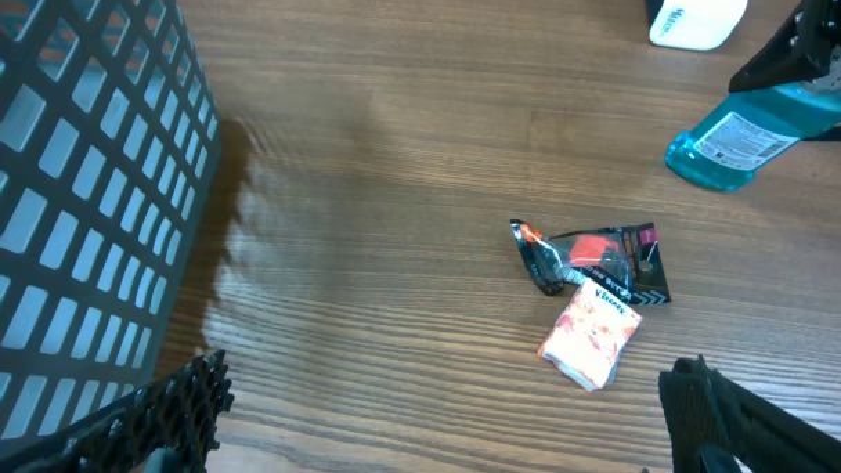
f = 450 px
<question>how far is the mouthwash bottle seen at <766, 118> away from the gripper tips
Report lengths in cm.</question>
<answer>37.2 centimeters.</answer>
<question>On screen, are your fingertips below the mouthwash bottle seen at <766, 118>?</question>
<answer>Yes.</answer>
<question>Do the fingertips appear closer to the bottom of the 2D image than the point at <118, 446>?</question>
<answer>No.</answer>
